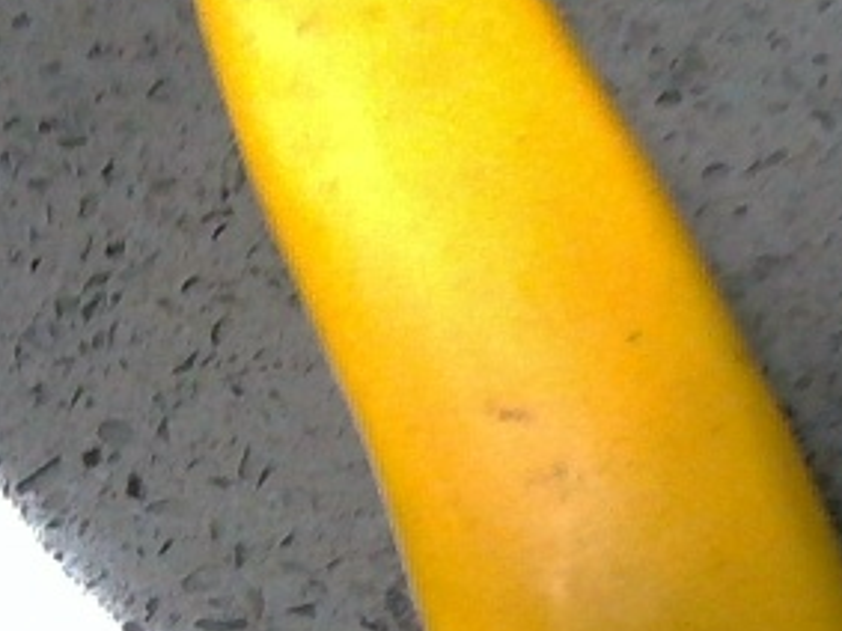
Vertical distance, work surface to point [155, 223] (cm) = 0.0
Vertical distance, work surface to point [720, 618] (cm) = 3.6
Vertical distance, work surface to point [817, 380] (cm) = 0.0
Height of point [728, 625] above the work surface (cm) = 3.6
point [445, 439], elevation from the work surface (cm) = 3.5
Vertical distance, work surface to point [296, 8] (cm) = 3.3
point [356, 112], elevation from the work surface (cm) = 3.4
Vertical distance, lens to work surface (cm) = 12.4
